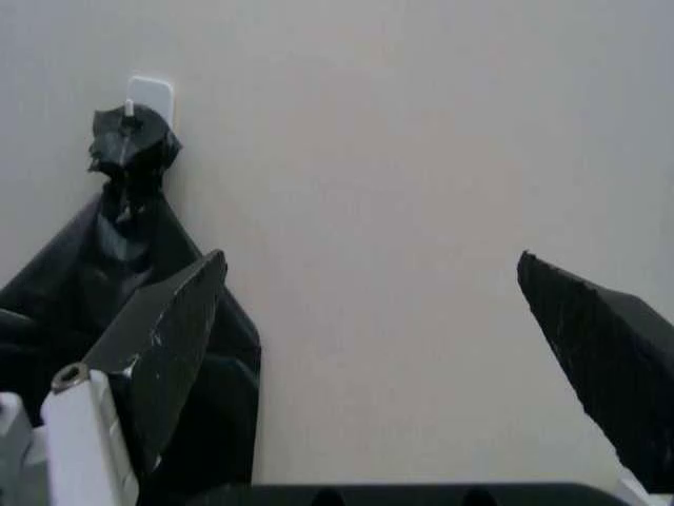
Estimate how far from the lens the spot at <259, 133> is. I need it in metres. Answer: 0.369 metres
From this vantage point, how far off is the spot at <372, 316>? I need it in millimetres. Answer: 373 millimetres
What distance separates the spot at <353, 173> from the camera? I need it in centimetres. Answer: 36.8 centimetres
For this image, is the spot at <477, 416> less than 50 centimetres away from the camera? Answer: Yes
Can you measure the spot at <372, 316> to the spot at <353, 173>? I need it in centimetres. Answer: 11.8 centimetres
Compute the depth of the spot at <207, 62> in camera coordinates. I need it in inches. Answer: 14.5 inches
